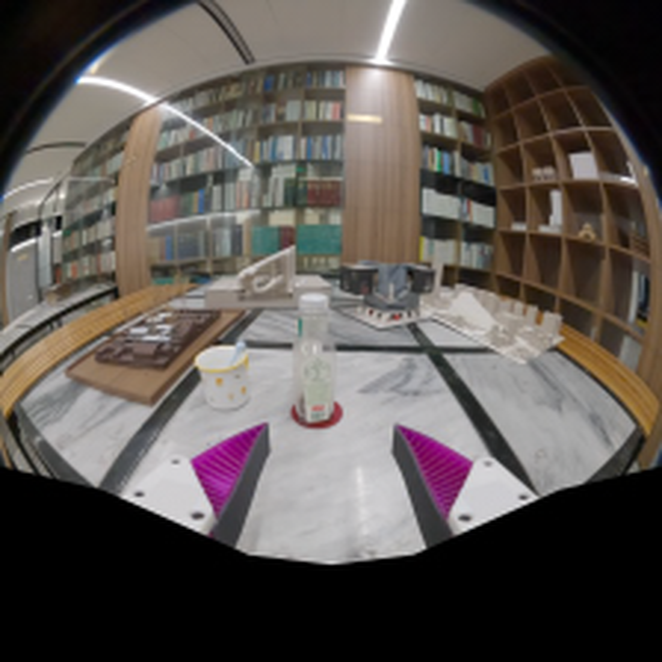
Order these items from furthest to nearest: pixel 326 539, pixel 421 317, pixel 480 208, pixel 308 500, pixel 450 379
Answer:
pixel 480 208
pixel 421 317
pixel 450 379
pixel 308 500
pixel 326 539

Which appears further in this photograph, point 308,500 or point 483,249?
point 483,249

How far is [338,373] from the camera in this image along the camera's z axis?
57.4 centimetres

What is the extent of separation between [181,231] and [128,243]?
878 millimetres

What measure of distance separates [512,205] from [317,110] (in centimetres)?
233.5

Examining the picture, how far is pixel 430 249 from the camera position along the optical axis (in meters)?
2.385

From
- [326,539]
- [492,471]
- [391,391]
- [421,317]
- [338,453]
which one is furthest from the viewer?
[421,317]

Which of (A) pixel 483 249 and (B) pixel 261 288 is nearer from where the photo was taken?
(B) pixel 261 288

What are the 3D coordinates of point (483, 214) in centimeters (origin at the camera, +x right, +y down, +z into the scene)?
(164.3, -125.6, 223.2)

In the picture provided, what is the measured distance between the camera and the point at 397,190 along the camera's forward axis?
2175mm

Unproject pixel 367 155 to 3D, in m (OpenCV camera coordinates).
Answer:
(0.352, -1.692, 2.061)

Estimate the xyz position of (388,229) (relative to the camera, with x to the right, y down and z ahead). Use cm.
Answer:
(54.8, -97.1, 230.8)

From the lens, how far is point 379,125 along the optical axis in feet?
6.337

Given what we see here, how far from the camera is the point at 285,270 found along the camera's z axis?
3.474 feet

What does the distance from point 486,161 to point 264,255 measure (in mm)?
2828

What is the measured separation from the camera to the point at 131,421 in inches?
13.55

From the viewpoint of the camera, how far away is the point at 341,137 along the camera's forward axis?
79.05 inches

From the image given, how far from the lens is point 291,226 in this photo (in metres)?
2.339

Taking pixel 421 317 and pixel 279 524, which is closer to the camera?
pixel 279 524

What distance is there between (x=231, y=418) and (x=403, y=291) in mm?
748

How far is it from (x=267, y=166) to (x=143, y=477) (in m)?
2.641

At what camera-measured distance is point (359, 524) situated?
0.233 meters

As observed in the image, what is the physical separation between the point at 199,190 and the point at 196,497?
2.925 metres
